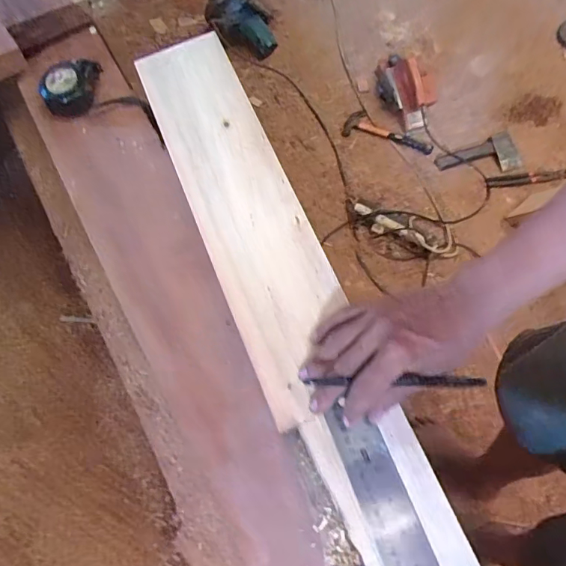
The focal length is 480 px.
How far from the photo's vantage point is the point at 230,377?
0.48 metres

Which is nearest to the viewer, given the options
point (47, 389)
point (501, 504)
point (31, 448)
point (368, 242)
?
point (31, 448)

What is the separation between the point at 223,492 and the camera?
459mm

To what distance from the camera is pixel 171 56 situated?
0.59 meters

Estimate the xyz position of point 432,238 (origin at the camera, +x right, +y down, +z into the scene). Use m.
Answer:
(0.398, -0.119, 1.285)

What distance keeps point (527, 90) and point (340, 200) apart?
825 millimetres

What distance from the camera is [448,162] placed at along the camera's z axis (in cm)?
143.6

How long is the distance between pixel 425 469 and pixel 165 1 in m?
1.69

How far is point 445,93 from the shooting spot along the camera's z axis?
1.65 metres

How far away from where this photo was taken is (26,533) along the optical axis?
61.9cm

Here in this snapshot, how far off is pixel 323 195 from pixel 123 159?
0.87 meters

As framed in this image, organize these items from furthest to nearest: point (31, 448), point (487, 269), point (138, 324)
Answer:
1. point (31, 448)
2. point (138, 324)
3. point (487, 269)

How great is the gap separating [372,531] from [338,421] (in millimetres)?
90

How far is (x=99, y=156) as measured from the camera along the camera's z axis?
0.60 meters

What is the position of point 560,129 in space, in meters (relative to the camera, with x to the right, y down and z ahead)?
(0.894, -0.494, 1.554)

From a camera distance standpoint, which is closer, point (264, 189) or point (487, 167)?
point (264, 189)

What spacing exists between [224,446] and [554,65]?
1.84 m

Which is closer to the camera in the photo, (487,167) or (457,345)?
(457,345)

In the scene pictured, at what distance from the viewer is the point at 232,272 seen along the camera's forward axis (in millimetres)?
502

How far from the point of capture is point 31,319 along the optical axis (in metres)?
0.88

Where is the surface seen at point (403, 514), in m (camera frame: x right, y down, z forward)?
(0.099, 0.190, 0.396)

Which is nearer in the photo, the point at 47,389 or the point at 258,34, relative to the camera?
the point at 47,389

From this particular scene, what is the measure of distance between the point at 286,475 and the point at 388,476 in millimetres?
93
